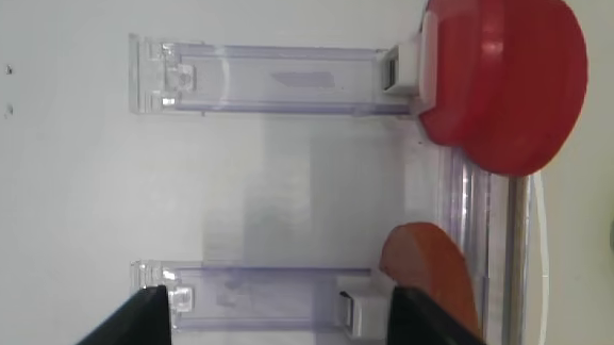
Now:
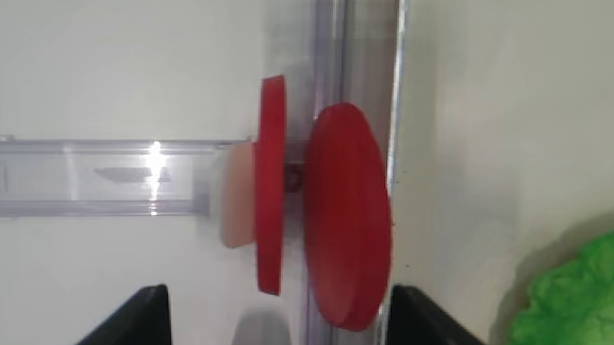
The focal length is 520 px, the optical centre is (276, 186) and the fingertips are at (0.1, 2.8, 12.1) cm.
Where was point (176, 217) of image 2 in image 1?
[337, 118]
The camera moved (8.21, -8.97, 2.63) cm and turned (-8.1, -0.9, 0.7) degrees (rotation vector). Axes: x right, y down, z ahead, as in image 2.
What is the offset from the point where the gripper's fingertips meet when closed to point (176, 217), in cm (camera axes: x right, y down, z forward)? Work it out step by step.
In image 1: (337, 118)
Lens distortion: small
Corrected for the turn = (337, 118) rotated by (8.1, 0.9, -0.7) degrees = (346, 40)
Parallax in y = 40 - 217 = -177 px
Pixels from centre = 40 - 186 = -146 px
Depth = (focal length * move down - pixels from centre * move ahead) / parallax = (520 * (-8.97) - (-146) * 2.63) / (-177) = (-4664.4 - (-383.98)) / (-177) = -4280.42 / (-177) = 24.2 cm
Right of the camera = (x - centre x) * depth / focal length = (176 - 276) * 24.2 / 520 = -4.7 cm
Down from the camera = (y - centre y) * depth / focal length = (217 - 186) * 24.2 / 520 = 1.4 cm
From the fingertips = (right, down, depth) - fingertips = (-4.7, 1.4, 24.2) - (0.1, 2.8, 12.1) = (-4.8, -1.4, 12.1) cm
Between the fingers? no
